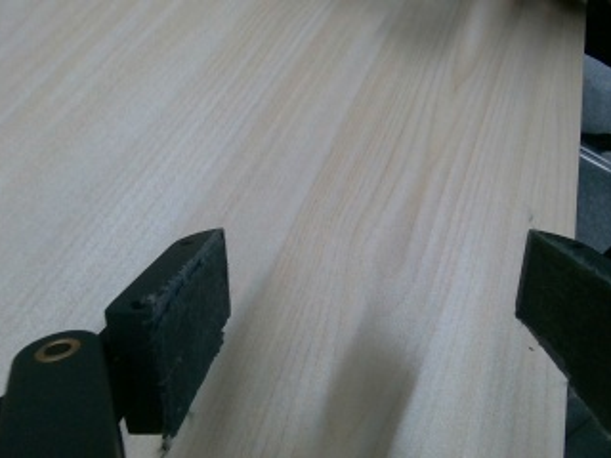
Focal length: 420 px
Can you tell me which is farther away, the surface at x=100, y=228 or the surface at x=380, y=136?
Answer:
surface at x=380, y=136
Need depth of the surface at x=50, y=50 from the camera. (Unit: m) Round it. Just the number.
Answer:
0.15
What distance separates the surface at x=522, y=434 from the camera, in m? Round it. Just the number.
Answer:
0.12
